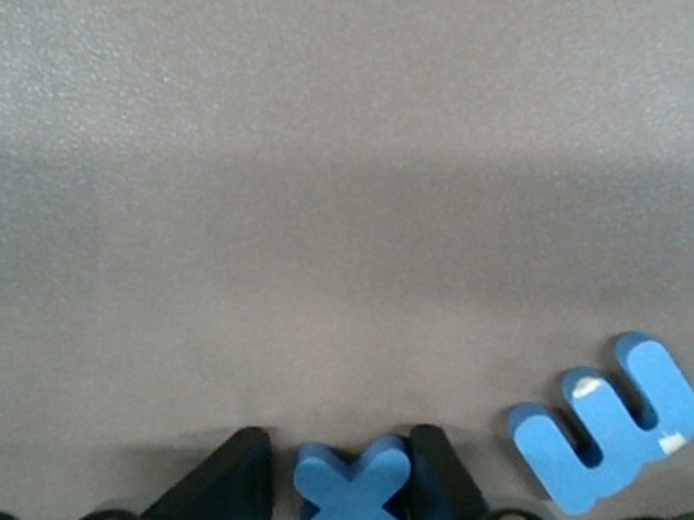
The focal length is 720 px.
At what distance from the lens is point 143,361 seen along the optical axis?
0.500ft

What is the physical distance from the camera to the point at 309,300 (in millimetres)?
150

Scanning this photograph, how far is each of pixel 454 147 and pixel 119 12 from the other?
0.07 m

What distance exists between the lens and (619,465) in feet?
0.49

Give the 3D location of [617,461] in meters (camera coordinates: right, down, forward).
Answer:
(0.056, 0.042, 0.148)

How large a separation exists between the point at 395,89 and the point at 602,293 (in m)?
0.06

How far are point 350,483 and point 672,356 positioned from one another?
2.89 inches

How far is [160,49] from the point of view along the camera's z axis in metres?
0.14

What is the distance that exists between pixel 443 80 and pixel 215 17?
48 mm

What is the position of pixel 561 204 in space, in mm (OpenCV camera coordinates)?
(45, -12, 147)

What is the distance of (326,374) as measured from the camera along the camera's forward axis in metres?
0.15

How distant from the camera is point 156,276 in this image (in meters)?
0.15

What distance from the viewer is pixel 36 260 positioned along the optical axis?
0.15m

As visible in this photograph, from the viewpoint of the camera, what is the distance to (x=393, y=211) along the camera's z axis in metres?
0.15

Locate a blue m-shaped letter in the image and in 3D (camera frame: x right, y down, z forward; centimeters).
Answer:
[604,422], at (5.3, 3.4, 14.7)
